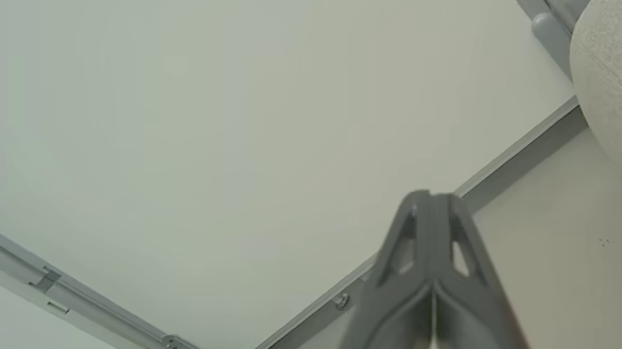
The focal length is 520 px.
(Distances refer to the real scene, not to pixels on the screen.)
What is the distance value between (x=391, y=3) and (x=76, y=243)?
72.6cm

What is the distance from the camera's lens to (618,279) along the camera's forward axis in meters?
0.62

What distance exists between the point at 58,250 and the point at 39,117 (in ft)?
0.90

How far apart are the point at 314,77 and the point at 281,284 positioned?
1.443ft

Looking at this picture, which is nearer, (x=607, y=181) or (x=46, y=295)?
(x=607, y=181)

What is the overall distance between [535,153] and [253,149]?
20.41 inches

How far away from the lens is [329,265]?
3.435 ft

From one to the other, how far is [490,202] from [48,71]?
78.0cm

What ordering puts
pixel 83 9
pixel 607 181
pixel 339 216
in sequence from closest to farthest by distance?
pixel 607 181, pixel 83 9, pixel 339 216

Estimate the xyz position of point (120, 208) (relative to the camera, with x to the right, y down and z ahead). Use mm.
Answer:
(-336, 61, 1015)

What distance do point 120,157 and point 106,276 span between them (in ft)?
0.89

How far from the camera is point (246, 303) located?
1.11 m

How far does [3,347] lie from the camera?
89.3 centimetres

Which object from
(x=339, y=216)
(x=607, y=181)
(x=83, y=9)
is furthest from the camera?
(x=339, y=216)

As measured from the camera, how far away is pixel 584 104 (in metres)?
0.46

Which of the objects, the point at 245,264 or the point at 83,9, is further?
the point at 245,264

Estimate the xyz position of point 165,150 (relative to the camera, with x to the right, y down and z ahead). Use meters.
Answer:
(-0.244, -0.041, 0.951)

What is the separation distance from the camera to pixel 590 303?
0.64 metres

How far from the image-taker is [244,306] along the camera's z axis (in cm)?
111.1

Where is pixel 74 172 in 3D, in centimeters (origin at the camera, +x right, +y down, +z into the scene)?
(-40.1, -0.4, 98.6)

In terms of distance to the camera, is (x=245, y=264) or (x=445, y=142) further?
(x=245, y=264)

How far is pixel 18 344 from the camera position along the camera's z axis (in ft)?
2.99

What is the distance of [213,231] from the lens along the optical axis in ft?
3.36
